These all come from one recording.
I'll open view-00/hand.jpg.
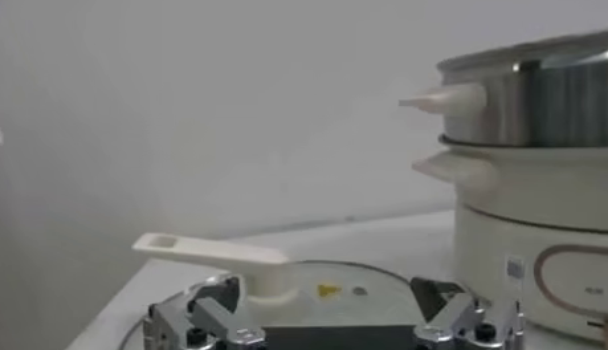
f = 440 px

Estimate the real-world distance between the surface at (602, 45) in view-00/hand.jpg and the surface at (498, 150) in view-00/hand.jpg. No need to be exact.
The distance is about 9cm.

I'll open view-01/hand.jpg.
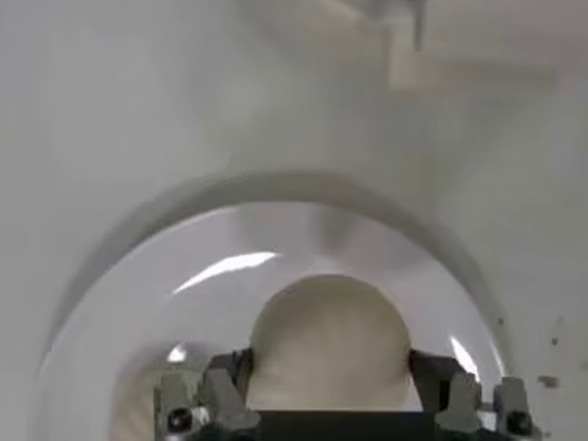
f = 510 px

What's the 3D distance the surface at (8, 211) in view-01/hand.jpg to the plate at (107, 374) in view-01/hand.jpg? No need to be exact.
approx 12cm

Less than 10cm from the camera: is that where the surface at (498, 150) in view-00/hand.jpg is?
No

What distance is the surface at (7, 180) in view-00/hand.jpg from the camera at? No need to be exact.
Roughly 71cm from the viewpoint.

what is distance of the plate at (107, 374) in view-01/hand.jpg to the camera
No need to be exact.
The camera is 33cm from the plate at (107, 374) in view-01/hand.jpg.

